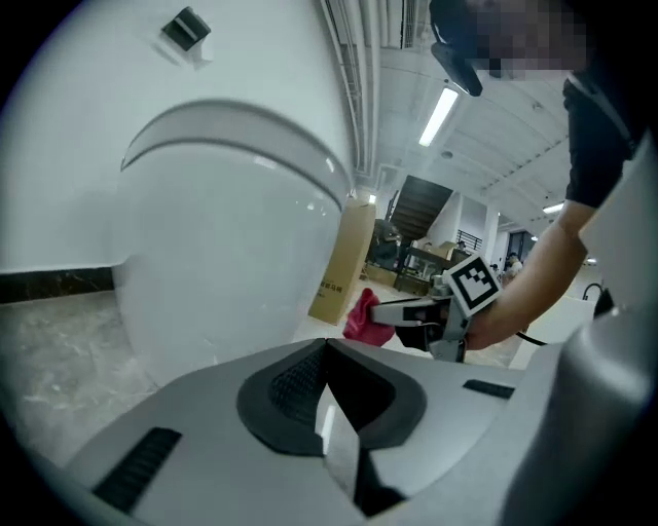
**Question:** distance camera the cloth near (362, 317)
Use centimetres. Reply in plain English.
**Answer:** The cloth near (362, 317) lies at roughly 21.4 cm from the camera.

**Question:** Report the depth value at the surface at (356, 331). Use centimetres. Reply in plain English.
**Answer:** Seen from the camera, the surface at (356, 331) lies at a depth of 20.4 cm.

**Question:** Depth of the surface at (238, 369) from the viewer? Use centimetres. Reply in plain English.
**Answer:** The camera sees the surface at (238, 369) at a depth of 6.4 cm.

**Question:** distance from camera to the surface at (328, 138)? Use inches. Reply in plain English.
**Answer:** The surface at (328, 138) lies at roughly 62.7 in from the camera.

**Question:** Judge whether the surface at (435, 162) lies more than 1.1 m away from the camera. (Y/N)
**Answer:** Y

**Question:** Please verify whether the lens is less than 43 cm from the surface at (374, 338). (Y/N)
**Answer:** Y

